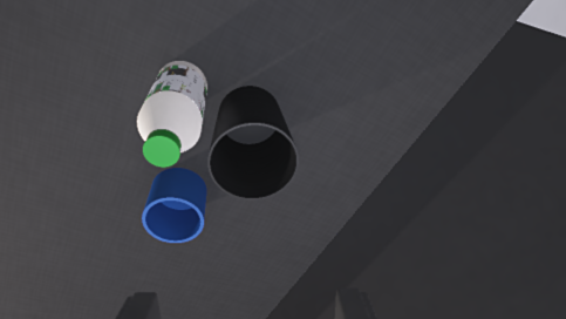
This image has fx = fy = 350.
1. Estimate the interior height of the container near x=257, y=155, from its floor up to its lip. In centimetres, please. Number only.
11
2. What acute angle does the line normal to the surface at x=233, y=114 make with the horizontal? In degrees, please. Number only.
3
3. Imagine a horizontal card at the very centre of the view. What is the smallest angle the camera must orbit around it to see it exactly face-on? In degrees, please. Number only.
33
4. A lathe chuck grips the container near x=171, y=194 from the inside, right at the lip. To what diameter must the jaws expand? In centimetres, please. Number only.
7
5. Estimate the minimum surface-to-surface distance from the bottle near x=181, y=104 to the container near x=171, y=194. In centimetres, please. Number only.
9
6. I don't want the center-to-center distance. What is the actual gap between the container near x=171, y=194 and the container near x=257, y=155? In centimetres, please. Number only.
7
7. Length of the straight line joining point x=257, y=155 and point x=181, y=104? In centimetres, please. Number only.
15
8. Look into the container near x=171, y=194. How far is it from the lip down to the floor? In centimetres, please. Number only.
6
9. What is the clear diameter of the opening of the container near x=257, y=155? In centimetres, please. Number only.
9
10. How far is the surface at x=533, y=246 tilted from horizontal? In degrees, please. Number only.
90
